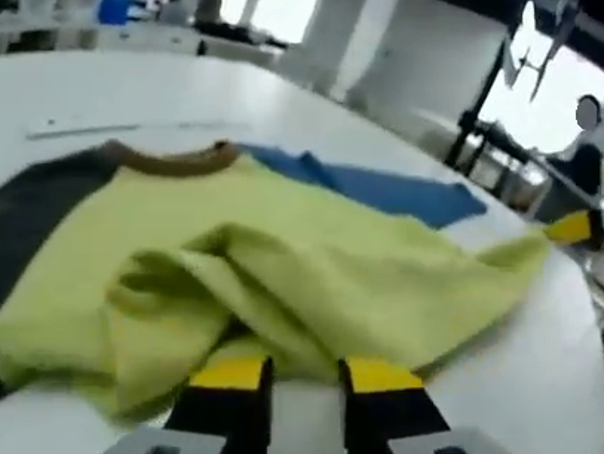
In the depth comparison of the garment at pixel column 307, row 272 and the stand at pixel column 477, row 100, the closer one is the garment.
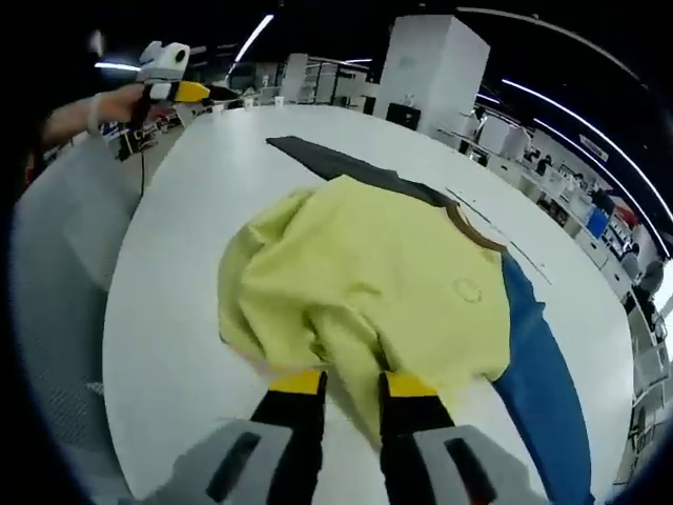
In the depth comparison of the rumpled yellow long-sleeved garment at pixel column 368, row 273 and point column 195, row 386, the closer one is point column 195, row 386.
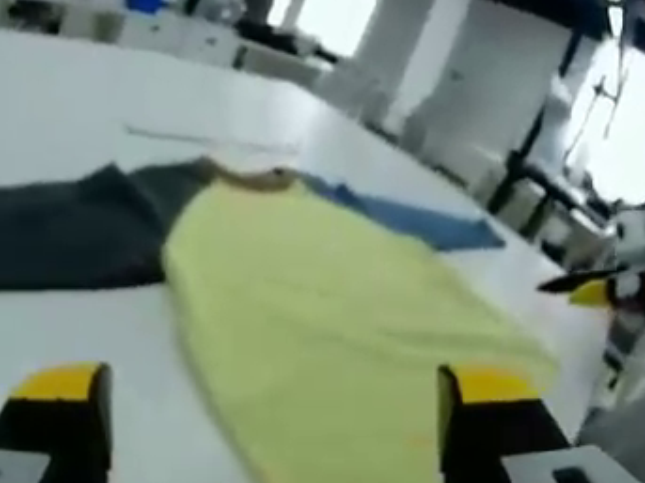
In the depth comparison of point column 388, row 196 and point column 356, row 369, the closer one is point column 356, row 369.
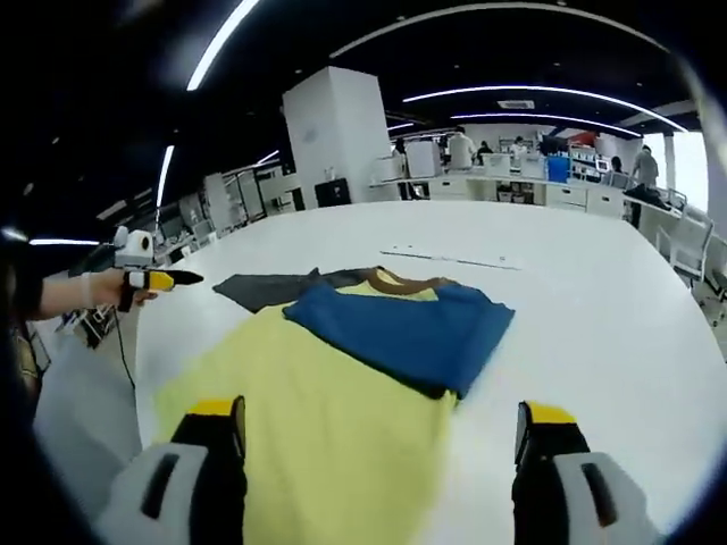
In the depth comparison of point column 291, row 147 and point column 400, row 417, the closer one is point column 400, row 417.
